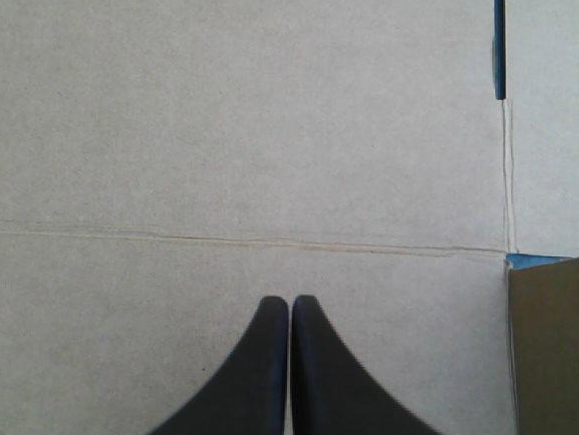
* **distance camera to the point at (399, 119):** 7.8 inches
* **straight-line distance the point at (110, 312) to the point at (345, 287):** 3.7 inches
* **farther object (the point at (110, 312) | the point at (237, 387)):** the point at (110, 312)
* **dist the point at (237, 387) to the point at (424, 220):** 5.2 inches
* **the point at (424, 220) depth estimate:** 7.6 inches
